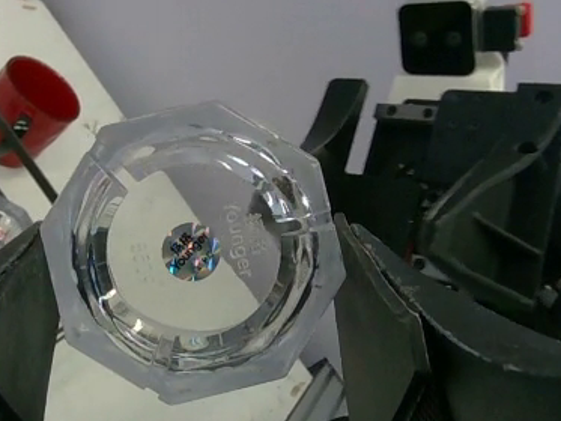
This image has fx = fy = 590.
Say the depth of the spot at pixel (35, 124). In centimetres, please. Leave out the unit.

55.3

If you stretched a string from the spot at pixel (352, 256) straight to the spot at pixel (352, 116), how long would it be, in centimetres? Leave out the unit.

17.8

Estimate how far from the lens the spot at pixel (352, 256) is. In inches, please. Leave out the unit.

5.3

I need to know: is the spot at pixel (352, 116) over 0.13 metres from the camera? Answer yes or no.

yes

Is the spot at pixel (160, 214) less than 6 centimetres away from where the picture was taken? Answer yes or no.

no

